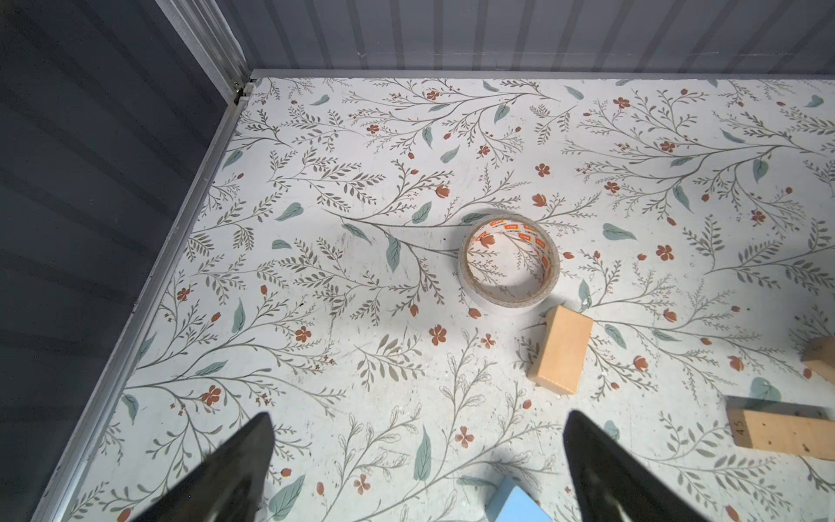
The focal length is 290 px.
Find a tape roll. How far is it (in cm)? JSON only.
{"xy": [506, 240], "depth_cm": 30.4}
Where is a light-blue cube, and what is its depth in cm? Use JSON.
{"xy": [506, 503], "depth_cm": 19.7}
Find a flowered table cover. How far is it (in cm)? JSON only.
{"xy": [317, 321], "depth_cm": 28.4}
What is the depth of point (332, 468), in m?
0.24
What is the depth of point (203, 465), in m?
0.07
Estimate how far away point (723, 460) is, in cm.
22.2
